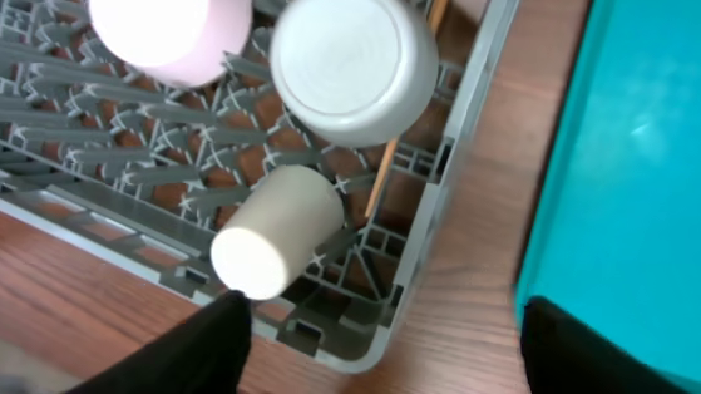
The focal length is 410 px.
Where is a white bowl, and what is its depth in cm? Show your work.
Location: (353, 62)
Edge pixels: (287, 6), (419, 116)
Size in the image = sqrt((419 - 287)^2 + (116 - 6)^2) = 172 px
Actual size ≈ 11.3 cm
Distance = focal length * actual size / size in the image = 410 * 11.3 / 172 = 26.9 cm
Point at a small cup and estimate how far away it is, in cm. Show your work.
Location: (276, 237)
Edge pixels: (243, 204), (310, 262)
Size in the image = sqrt((310 - 243)^2 + (262 - 204)^2) = 89 px
Actual size ≈ 6.0 cm
Distance = focal length * actual size / size in the image = 410 * 6.0 / 89 = 27.6 cm
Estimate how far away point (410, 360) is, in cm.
35.8
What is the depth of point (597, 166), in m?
0.317
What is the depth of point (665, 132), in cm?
30.6
